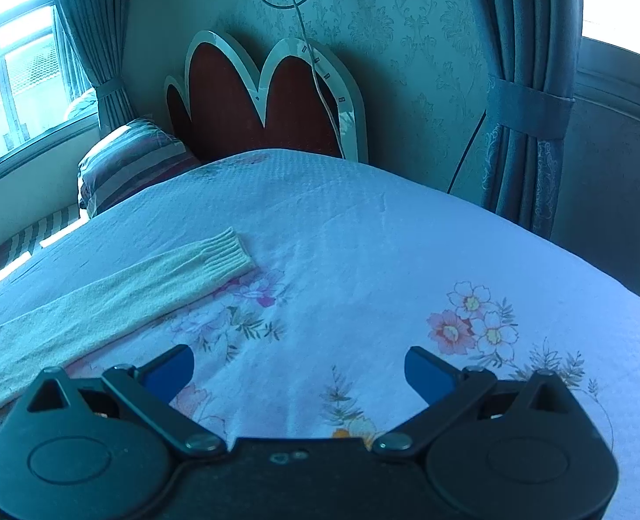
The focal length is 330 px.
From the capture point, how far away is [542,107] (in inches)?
12.54

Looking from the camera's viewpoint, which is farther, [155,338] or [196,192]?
[196,192]

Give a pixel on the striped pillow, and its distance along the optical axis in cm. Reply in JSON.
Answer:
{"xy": [130, 158], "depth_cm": 104.2}

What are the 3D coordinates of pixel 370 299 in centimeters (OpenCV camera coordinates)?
(3.6, 2.7, 22.8)

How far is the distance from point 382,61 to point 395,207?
1.717 feet

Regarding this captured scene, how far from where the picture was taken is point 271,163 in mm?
470

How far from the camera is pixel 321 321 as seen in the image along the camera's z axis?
21.7cm

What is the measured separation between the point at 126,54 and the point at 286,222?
1.828 metres

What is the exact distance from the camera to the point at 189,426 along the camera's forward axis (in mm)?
60

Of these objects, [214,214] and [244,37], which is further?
[244,37]

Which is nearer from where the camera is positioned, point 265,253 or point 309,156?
point 265,253

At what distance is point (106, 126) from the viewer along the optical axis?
4.608ft

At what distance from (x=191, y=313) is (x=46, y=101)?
9.960 feet

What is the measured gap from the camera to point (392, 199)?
33.8cm

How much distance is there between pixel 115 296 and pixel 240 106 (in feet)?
3.193

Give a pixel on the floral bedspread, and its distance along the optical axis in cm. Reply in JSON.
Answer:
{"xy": [397, 259], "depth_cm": 25.9}

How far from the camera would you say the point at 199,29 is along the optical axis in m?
1.116

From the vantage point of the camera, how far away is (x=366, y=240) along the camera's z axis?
11.20 inches

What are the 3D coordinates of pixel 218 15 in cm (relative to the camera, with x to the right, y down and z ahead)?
(-38.5, -98.8, 98.3)
